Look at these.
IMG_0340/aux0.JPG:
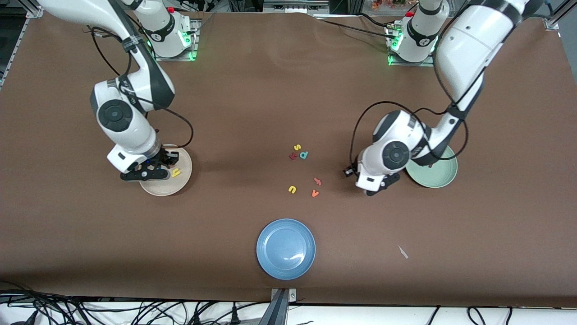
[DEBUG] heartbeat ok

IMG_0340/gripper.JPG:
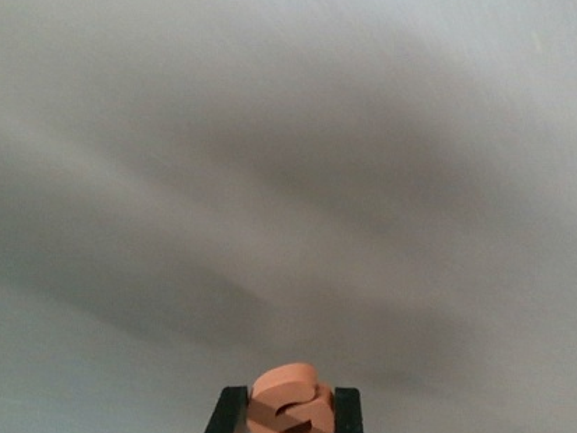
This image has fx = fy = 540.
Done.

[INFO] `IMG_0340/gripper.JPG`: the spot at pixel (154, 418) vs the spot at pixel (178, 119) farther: spot at pixel (154, 418)
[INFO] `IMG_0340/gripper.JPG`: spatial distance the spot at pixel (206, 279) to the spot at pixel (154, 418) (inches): 2.5
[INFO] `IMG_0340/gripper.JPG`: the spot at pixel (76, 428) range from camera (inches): 8.5
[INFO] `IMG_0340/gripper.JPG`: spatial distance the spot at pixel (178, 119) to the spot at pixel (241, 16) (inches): 1.4
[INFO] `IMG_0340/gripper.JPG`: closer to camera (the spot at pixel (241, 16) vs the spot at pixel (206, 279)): spot at pixel (241, 16)
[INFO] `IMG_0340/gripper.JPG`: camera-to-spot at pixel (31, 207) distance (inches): 7.3
